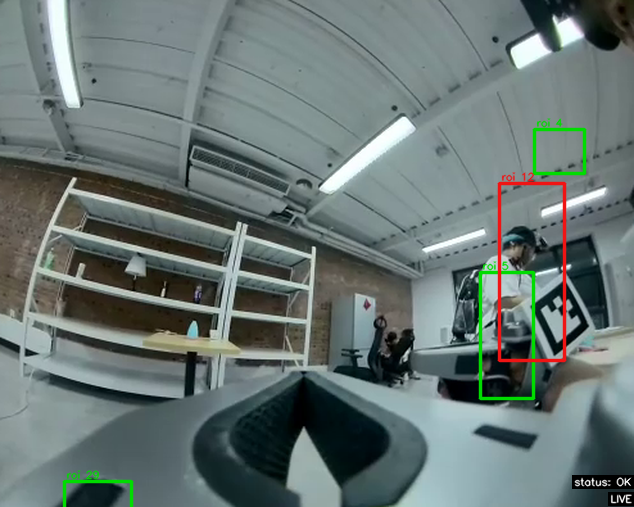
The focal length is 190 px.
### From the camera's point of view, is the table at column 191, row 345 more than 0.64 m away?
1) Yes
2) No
1

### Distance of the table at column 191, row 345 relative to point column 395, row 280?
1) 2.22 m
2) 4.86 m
2

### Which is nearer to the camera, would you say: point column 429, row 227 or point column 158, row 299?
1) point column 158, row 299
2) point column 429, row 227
1

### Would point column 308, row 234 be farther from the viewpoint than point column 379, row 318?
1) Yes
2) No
1

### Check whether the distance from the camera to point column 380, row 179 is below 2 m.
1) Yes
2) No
2

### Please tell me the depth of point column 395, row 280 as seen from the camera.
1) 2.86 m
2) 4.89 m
2

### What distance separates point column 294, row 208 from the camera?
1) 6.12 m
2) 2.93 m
2

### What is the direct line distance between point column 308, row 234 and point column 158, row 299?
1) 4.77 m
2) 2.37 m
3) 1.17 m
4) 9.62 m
2

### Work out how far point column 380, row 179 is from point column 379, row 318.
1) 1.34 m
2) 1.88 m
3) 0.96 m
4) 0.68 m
2

